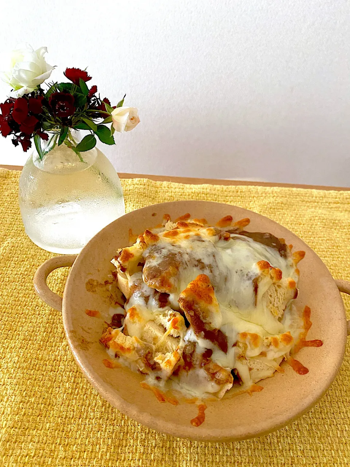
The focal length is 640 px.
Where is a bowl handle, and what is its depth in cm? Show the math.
Position in the image: (43, 276)
Edges: (45, 302), (58, 256)
Apparent span = √((58 − 45)² + (302 − 256)²) = 48 px
Actual span ≈ 4.0 cm
Distance = focal length × actual span ÷ apparent span = 640 × 4.0 ÷ 48 = 53.3 cm
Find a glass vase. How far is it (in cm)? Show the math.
Position in the image: (68, 198)
Edges: (29, 237), (107, 158)
Apparent span = √((107 − 29)² + (237 − 158)²) = 111 px
Actual span ≈ 10.3 cm
Distance = focal length × actual span ÷ apparent span = 640 × 10.3 ÷ 111 = 59.4 cm
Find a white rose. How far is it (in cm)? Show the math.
Position in the image: (124, 118)
Edges: (112, 123), (137, 114)
Apparent span = √((137 − 112)² + (123 − 114)²) = 27 px
Actual span ≈ 2.3 cm
Distance = focal length × actual span ÷ apparent span = 640 × 2.3 ÷ 27 = 54.5 cm
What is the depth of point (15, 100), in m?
0.524
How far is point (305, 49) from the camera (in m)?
0.767
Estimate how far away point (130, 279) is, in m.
0.518
